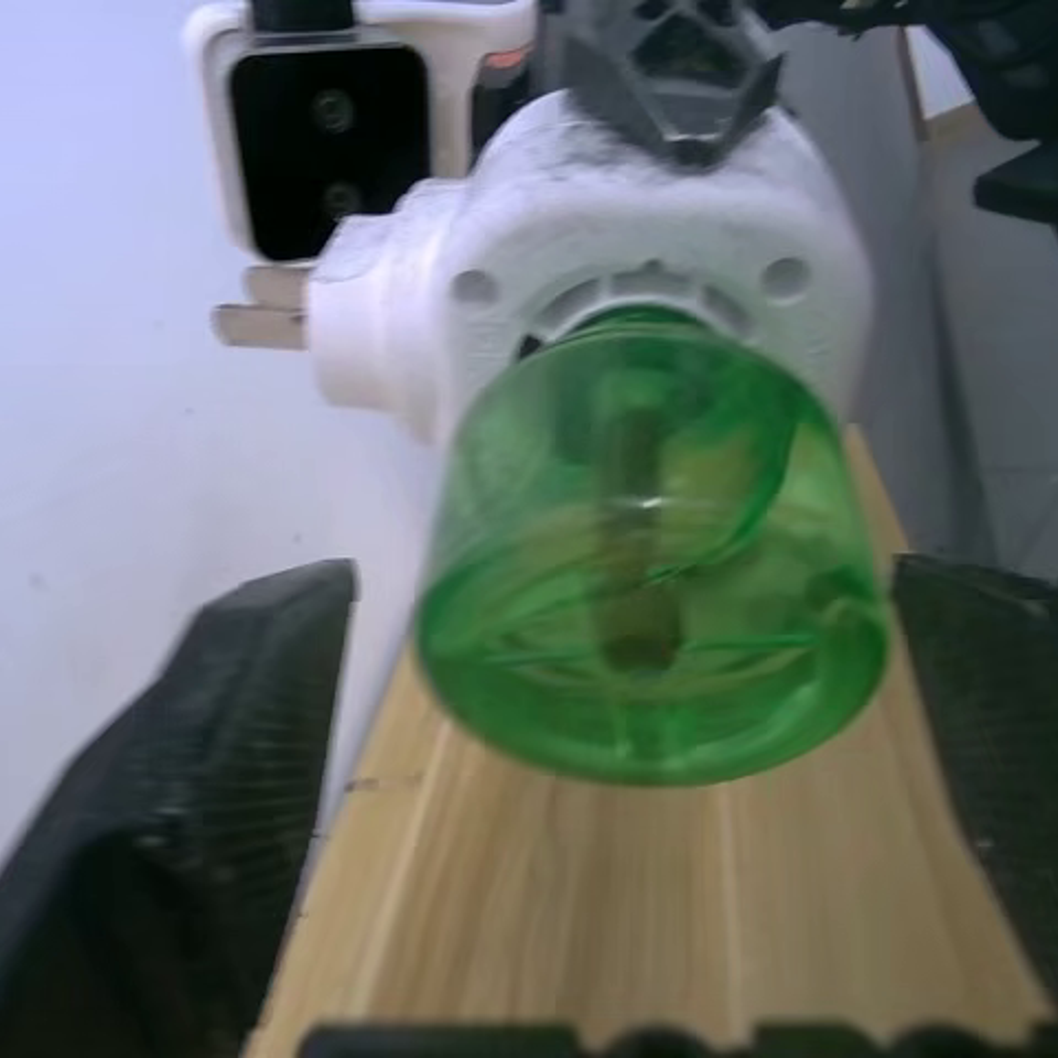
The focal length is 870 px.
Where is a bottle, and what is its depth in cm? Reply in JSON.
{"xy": [651, 605], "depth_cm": 9.0}
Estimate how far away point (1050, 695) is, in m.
0.072
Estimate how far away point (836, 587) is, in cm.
8.9
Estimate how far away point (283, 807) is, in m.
0.074
